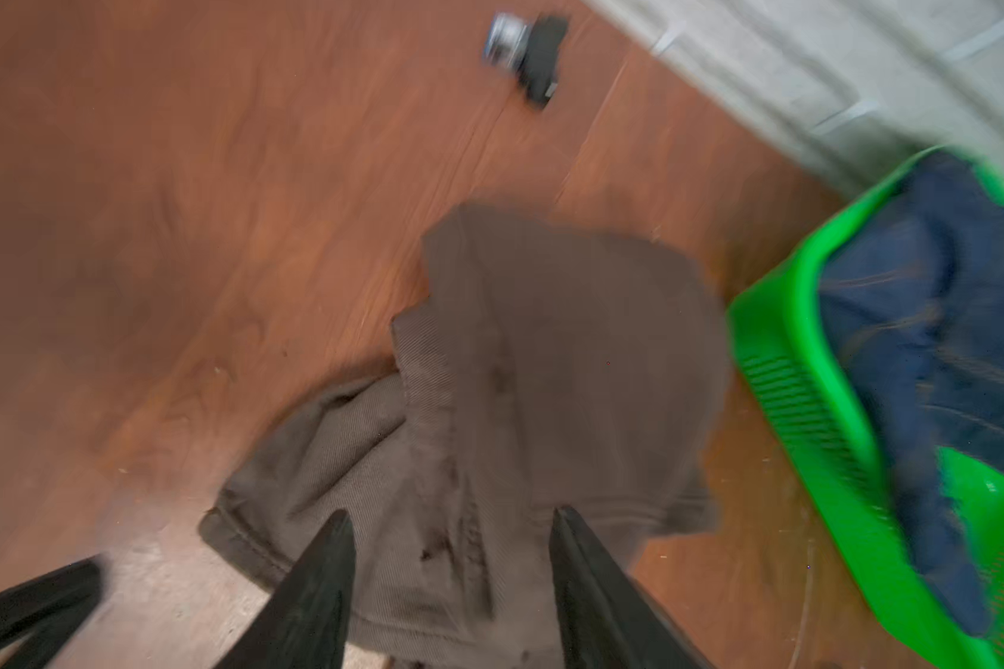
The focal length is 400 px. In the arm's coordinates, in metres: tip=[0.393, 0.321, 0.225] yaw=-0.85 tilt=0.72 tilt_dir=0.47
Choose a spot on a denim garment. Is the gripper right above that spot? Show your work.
Denim garment: pixel (935, 285)
Going straight down, the gripper lands at: (410, 459)
Error right in the picture ≈ 0.356 m
Error up in the picture ≈ 0.107 m
Picture right, in the arm's axes = (cos(yaw), sin(yaw)) = (cos(-0.85), sin(-0.85)) = (0.660, -0.751)
Picture up, in the arm's axes = (-sin(yaw), cos(yaw)) = (0.751, 0.660)
Move = error right * picture right + error up * picture up = 0.356 * (0.660, -0.751) + 0.107 * (0.751, 0.660) = (0.315, -0.197) m
New position = tip + move = (0.393, 0.321) + (0.315, -0.197) = (0.708, 0.124) m
Distance to move = sqrt(0.315^2 + (-0.197)^2) = 0.372 m
Lined up (within 0.02 m)? 0.372 >= 0.02, so no
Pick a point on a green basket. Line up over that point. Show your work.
Green basket: pixel (784, 357)
Going straight down, the gripper lands at: (410, 459)
Error right in the picture ≈ 0.275 m
Error up in the picture ≈ 0.063 m
Picture right, in the arm's axes = (cos(yaw), sin(yaw)) = (cos(-0.85), sin(-0.85)) = (0.660, -0.751)
Picture up, in the arm's axes = (-sin(yaw), cos(yaw)) = (0.751, 0.660)
Move = error right * picture right + error up * picture up = 0.275 * (0.660, -0.751) + 0.063 * (0.751, 0.660) = (0.229, -0.165) m
New position = tip + move = (0.393, 0.321) + (0.229, -0.165) = (0.622, 0.156) m
Distance to move = sqrt(0.229^2 + (-0.165)^2) = 0.282 m
Lined up to begin with (within 0.02 m)? 0.282 >= 0.02, so no
